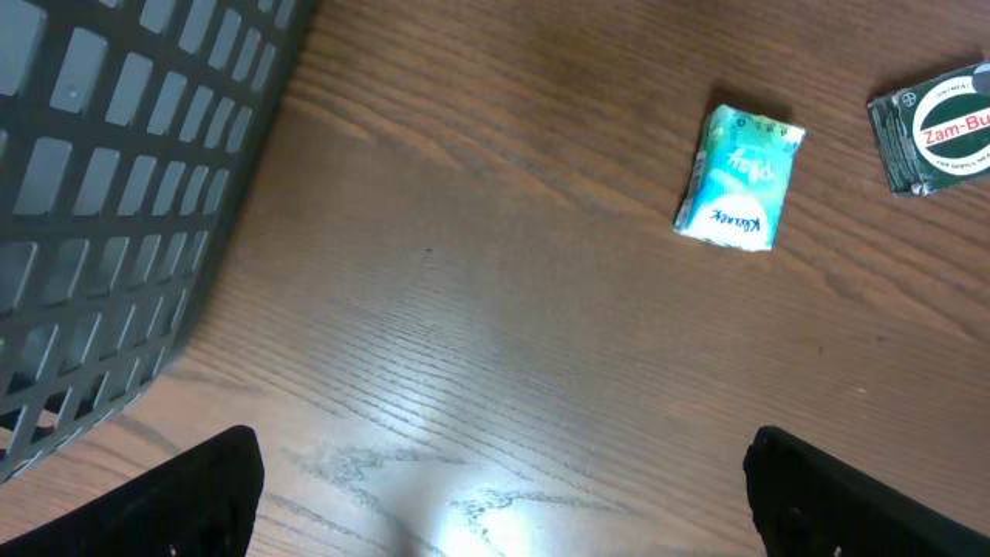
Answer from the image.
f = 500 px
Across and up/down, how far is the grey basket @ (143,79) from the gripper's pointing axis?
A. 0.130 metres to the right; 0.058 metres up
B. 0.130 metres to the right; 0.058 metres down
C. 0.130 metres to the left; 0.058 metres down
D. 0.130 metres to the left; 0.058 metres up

D

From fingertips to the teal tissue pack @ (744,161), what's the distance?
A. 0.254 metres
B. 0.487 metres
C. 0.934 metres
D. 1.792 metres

A

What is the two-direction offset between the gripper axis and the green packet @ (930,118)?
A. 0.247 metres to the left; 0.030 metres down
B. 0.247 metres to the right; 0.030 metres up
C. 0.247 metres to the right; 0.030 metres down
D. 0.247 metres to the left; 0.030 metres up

B

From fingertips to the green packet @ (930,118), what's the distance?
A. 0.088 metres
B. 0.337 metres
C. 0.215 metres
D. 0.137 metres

B

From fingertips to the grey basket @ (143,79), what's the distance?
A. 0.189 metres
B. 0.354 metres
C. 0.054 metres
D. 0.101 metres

A

